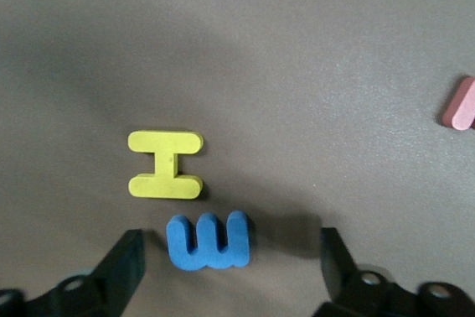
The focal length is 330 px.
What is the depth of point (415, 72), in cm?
14.7
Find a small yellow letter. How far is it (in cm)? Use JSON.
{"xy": [165, 144], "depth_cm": 14.3}
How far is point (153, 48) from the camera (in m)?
0.146
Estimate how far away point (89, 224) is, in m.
0.154
